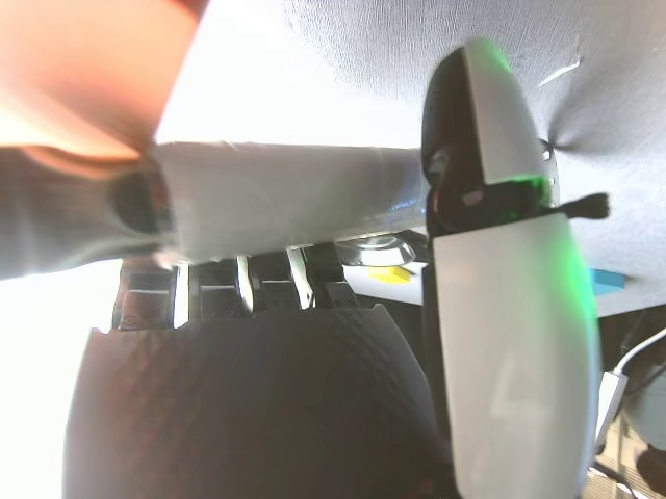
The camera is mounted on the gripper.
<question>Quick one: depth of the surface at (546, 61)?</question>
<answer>5.1 in</answer>
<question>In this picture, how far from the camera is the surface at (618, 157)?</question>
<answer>6.9 in</answer>
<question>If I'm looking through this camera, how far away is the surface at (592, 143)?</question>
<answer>6.6 in</answer>
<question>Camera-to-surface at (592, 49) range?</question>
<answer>4.7 in</answer>
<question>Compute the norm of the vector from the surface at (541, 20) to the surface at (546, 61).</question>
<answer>0.8 in</answer>
